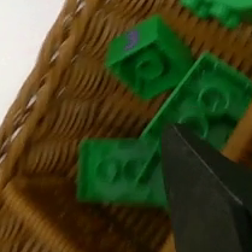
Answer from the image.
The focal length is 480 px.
the spot at column 206, row 187-to-spot at column 132, row 28 depth gap - 13.9 cm
lens-to-spot at column 110, row 142 distance - 24.8 cm
the spot at column 85, row 36 depth - 23.4 cm
camera depth of the spot at column 45, row 156 - 25.5 cm
the spot at column 234, row 53 observed depth - 24.0 cm
the spot at column 24, row 144 depth from viewpoint - 24.0 cm
range the spot at column 85, row 36 to the spot at column 132, row 28 - 2.5 cm
